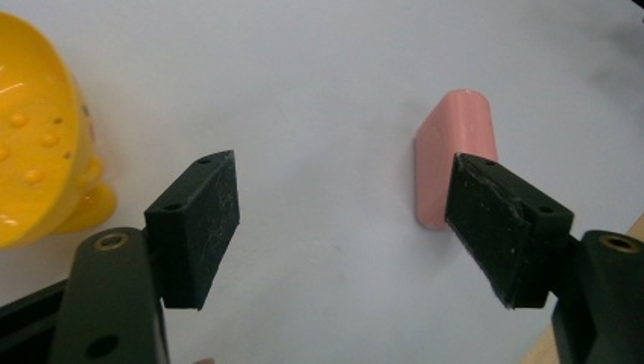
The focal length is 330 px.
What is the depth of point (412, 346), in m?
0.179
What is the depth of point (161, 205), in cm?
7.4
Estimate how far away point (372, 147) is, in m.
0.234
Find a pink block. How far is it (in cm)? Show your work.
Pixel: (454, 131)
Edges: (416, 199), (488, 103)
Apparent span = sqrt((488 - 416)^2 + (199 - 103)^2) = 120 px
Physical span: about 7.3 cm
Depth = focal length * physical span / apparent span = 330 * 7.3 / 120 = 20.1 cm
